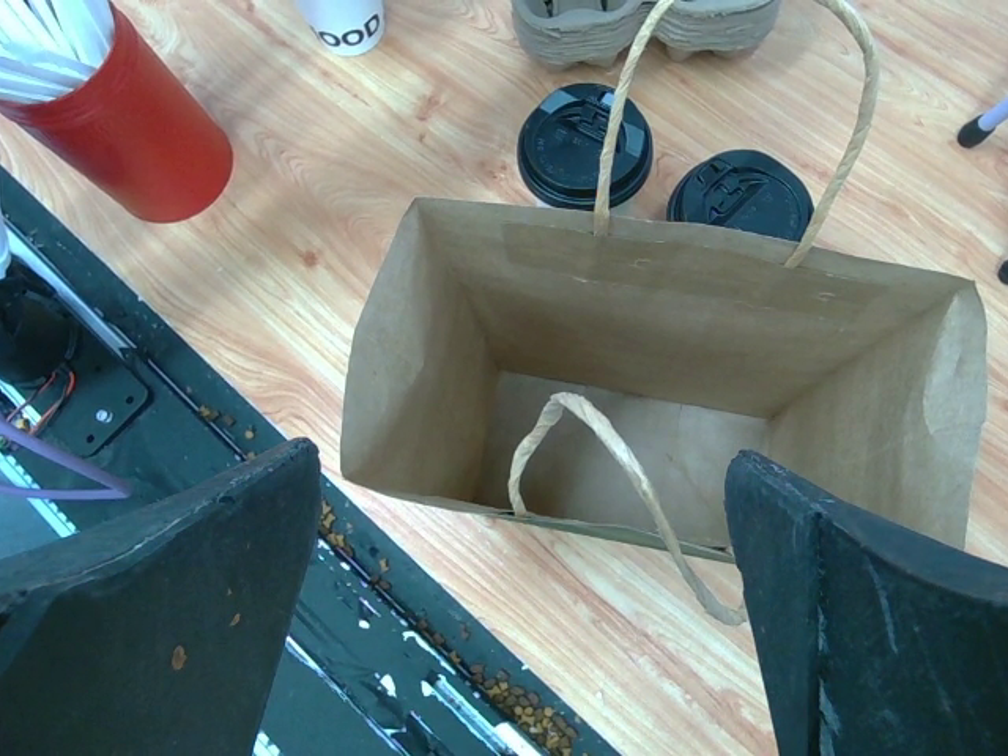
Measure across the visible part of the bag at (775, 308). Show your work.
Actual span ≈ 19.2 cm
Edge pixels: (492, 203), (985, 386)
Span in pixels = √((985 − 492)² + (386 − 203)²) = 526 px
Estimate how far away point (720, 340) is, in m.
0.347
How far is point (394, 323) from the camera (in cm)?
26.8
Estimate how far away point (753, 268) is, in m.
0.269
